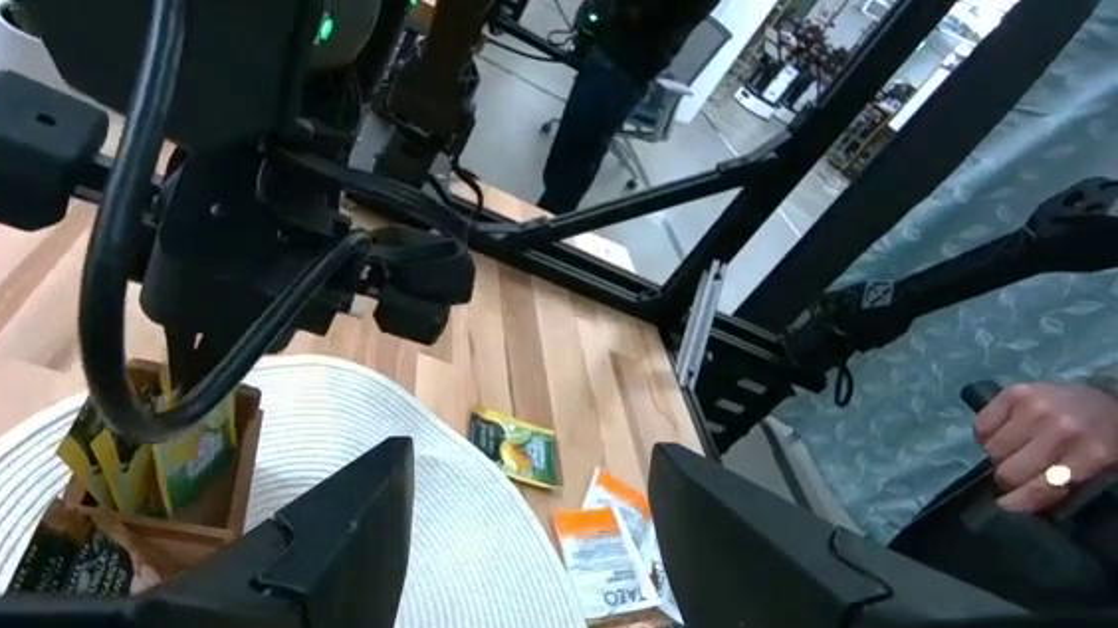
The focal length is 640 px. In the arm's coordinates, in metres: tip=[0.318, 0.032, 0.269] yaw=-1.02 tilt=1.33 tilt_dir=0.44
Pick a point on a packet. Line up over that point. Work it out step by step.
Packet: pixel (599, 553)
Where the gripper would land: below the picture
Gap right in the picture ≈ 0.193 m
Gap up in the picture ≈ 0.229 m
Picture right, in the arm's axes = (cos(yaw), sin(yaw)) = (cos(-1.02), sin(-1.02)) = (0.523, -0.852)
Picture up, in the arm's axes = (-sin(yaw), cos(yaw)) = (0.852, 0.523)
Move = gap right · picture right + gap up · picture up = 0.193 · (0.523, -0.852) + 0.229 · (0.852, 0.523) = (0.296, -0.045) m
New position = tip + move = (0.318, 0.032) + (0.296, -0.045) = (0.614, -0.013) m
Length of the move = √(0.296² + (-0.045)²) = 0.299 m
Already lined up (within 0.02 m)? 0.299 ≥ 0.02, so no
